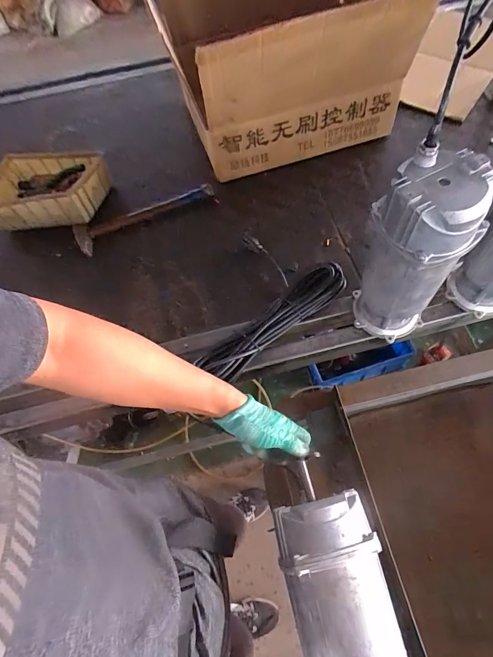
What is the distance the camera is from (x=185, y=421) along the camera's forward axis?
143.3 centimetres

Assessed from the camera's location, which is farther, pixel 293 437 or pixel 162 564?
pixel 293 437

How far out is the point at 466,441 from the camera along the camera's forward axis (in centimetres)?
65.1

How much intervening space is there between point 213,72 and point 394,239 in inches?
18.11

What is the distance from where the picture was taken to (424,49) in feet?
3.589

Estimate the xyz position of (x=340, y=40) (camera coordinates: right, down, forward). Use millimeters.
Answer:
(177, -509, 705)

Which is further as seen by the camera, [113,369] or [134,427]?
[134,427]

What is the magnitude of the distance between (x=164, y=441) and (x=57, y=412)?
2.569 feet

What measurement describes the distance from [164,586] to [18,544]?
162 millimetres

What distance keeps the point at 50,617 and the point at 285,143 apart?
3.016 ft

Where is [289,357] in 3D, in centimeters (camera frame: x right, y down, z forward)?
(8.5, 6.3, 66.5)

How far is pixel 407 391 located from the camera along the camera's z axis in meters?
0.607

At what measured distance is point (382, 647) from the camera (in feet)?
1.130

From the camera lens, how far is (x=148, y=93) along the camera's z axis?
3.696ft

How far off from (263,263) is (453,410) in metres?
0.502

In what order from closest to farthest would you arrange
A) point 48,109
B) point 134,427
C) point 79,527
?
point 79,527, point 48,109, point 134,427

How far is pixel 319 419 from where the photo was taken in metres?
0.604

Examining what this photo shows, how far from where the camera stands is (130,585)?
0.894 ft

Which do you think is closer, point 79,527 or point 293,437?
point 79,527

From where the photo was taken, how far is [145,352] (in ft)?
1.448

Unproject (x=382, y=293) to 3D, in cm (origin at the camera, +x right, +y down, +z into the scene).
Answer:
(22.1, -4.9, 56.0)

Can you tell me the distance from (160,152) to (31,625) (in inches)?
42.62

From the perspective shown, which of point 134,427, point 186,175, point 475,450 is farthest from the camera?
point 134,427
